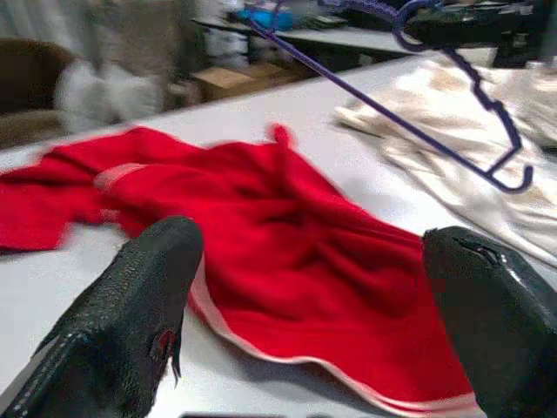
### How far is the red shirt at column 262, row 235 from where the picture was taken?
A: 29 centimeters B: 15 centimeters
A

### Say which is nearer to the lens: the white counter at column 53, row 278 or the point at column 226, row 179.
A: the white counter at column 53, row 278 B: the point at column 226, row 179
A

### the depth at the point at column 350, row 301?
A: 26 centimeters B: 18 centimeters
A

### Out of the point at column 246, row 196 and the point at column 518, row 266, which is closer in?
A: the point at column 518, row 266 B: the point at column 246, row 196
A

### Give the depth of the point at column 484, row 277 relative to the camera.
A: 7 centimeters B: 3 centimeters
A

